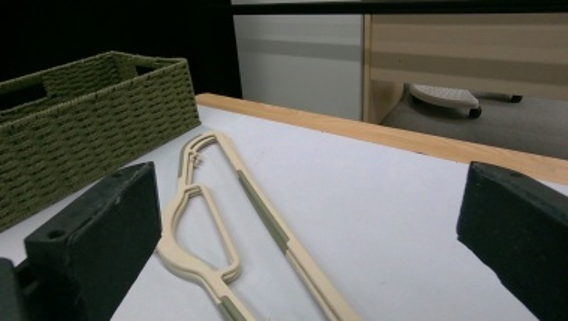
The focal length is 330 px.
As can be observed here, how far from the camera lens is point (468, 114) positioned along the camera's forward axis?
70.94 inches

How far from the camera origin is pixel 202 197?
412 mm

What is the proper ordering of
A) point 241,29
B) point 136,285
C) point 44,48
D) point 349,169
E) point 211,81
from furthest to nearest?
point 241,29 > point 211,81 > point 44,48 > point 349,169 > point 136,285

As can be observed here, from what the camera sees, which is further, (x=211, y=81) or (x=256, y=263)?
(x=211, y=81)

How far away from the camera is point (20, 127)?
38.2 cm

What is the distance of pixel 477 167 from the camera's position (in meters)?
0.090

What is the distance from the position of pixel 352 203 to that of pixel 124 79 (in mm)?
573

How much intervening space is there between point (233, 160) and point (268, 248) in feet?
0.558

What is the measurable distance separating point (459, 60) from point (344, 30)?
1.631 feet

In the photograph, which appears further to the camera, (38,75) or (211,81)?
(211,81)

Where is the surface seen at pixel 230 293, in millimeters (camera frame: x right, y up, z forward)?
(-47, -117, 287)

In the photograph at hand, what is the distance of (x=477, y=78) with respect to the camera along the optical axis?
1295 mm

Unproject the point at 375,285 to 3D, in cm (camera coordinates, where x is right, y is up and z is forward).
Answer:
(7.9, -10.8, 28.1)

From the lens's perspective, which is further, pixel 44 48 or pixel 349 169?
pixel 44 48

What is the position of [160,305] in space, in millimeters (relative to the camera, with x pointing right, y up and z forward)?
(-109, -128, 285)

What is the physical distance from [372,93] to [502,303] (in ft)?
4.789

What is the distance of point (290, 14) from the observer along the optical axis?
1.192m

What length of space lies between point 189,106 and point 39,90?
1.057 feet

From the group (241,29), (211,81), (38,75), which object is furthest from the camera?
(241,29)

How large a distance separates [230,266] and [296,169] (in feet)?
0.571

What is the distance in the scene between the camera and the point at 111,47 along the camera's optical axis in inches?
42.99

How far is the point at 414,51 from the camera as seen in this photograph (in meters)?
1.376

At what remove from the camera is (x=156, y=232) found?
0.085 m
